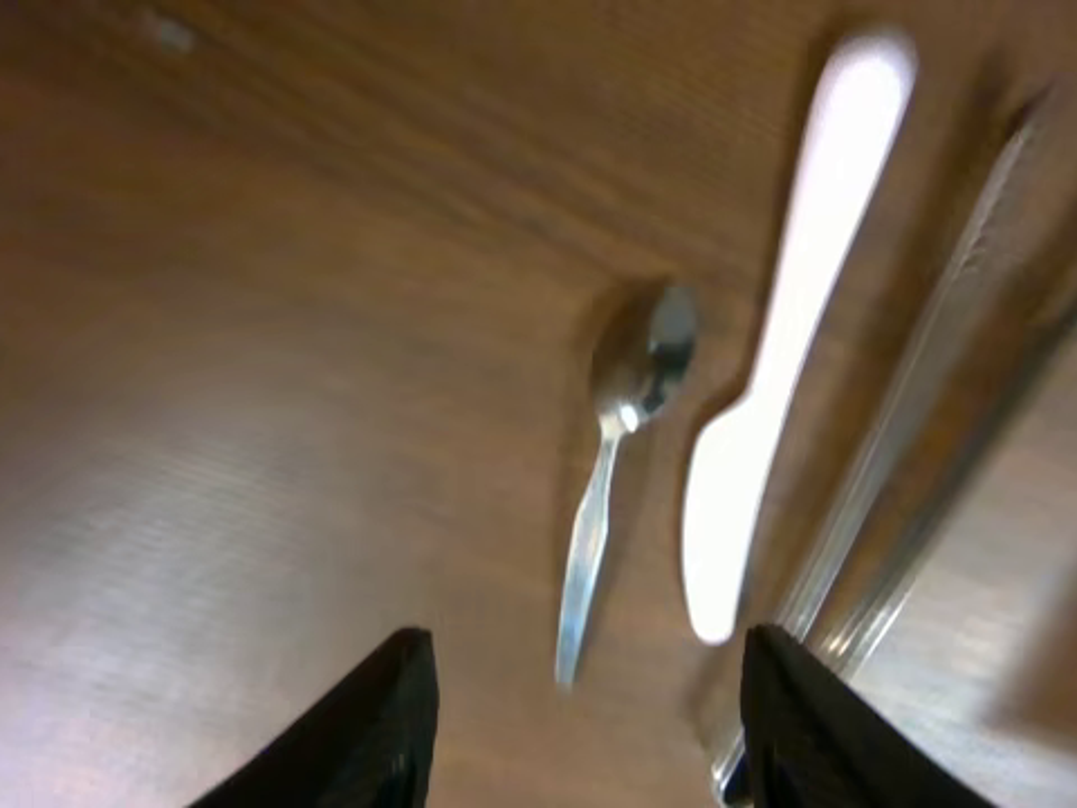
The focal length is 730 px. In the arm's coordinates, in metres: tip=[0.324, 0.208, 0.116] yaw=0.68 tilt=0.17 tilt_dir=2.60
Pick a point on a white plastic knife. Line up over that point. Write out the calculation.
White plastic knife: pixel (864, 88)
Going straight down, the gripper lands at: (616, 400)
Offset right in the image ≈ 0.060 m
Offset up in the image ≈ 0.084 m
Image right, in the arm's axes = (cos(yaw), sin(yaw)) = (cos(0.68), sin(0.68)) = (0.778, 0.629)
Image up, in the arm's axes = (-sin(yaw), cos(yaw)) = (-0.629, 0.778)
Move = offset right · image right + offset up · image up = 0.060 · (0.778, 0.629) + 0.084 · (-0.629, 0.778) = (-0.006, 0.103) m
Goal = tip + move = (0.324, 0.208) + (-0.006, 0.103) = (0.318, 0.311) m
Length of the move = √((-0.006)² + 0.103²) = 0.103 m
Lined up before the move (within 0.02 m)? 0.103 ≥ 0.02, so no
